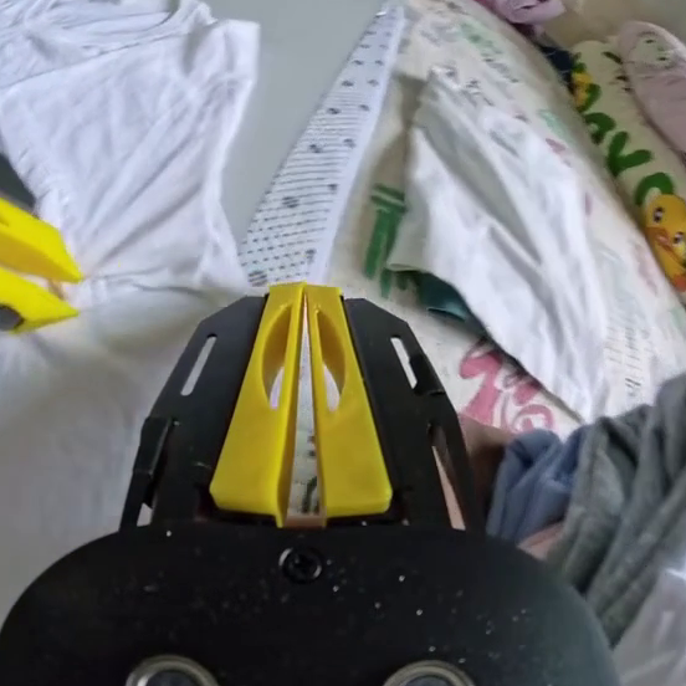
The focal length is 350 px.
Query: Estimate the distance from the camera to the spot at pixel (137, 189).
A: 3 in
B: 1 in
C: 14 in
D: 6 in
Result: D
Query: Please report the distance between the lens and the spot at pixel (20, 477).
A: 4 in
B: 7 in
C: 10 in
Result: A
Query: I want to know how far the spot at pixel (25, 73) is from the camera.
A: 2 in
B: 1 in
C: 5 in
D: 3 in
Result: C
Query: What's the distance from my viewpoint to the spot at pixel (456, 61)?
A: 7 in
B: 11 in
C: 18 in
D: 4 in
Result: C
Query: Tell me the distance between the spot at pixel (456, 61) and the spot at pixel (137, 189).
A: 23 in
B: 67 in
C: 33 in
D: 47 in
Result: A
